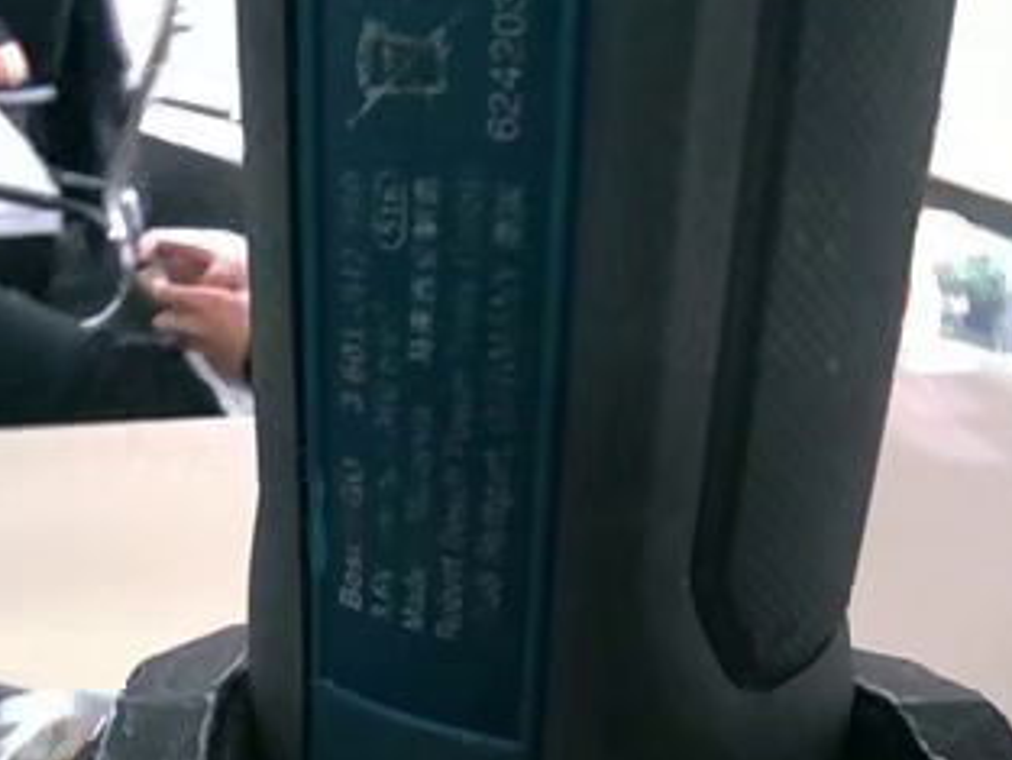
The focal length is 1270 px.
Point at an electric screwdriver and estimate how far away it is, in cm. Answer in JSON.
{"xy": [599, 24], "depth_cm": 5.5}
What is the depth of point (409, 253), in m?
0.060
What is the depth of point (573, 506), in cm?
6.1
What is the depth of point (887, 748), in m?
0.075
